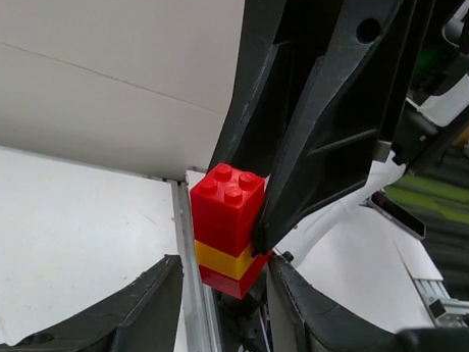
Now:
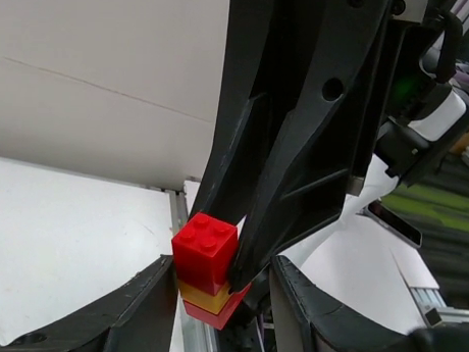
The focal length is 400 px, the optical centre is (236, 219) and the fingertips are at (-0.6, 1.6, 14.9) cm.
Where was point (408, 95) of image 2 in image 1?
[428, 67]
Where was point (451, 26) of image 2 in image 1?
out of view
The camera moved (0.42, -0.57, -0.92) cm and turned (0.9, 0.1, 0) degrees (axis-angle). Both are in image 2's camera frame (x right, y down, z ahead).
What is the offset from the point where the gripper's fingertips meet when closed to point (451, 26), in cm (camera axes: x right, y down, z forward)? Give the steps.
Same point in image 1: out of view, so can't triangulate
Estimated depth ~ 24.2 cm
Right of the camera ~ 13.2 cm
Down from the camera ~ -11.9 cm
Offset = (right, down, depth) - fingertips = (13.2, -11.9, 24.2) - (-0.6, 1.6, 14.9) = (13.8, -13.5, 9.3) cm
Would closing now pinch that exact spot? no
